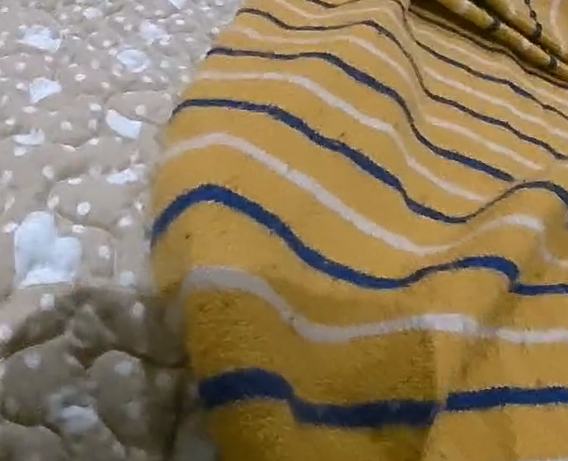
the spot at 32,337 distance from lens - 4.4 in
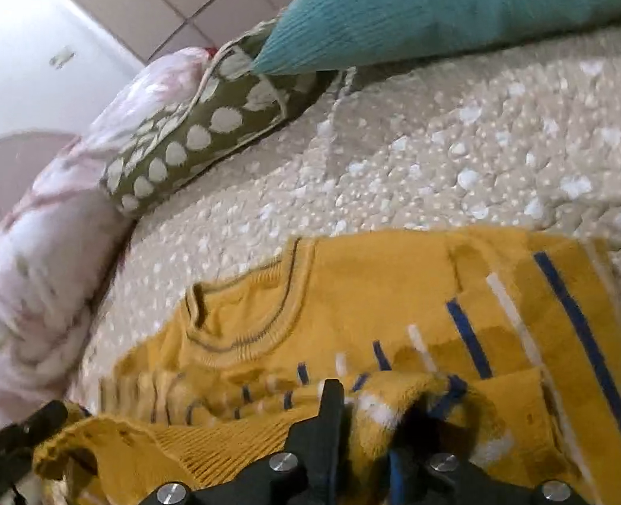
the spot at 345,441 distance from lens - 3.6 in
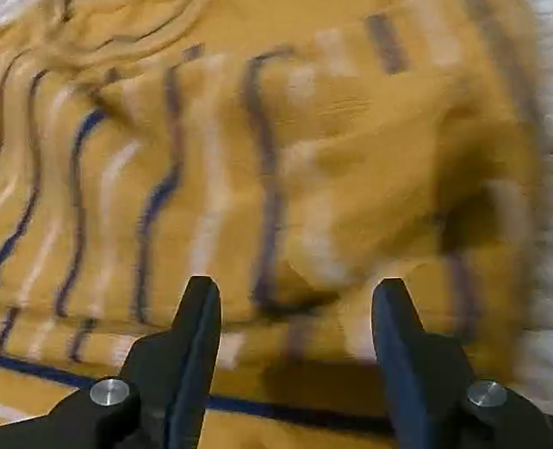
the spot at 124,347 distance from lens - 6.7 in
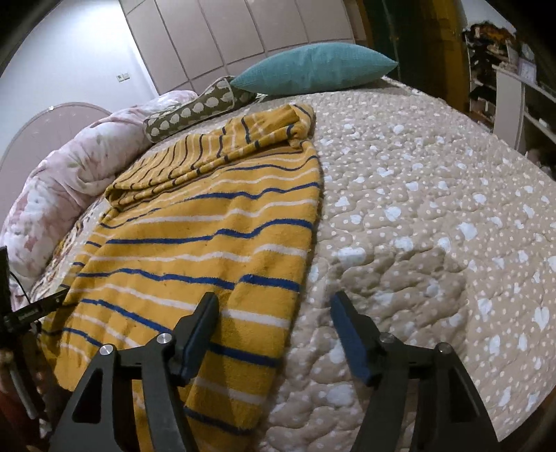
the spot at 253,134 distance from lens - 10.2 in
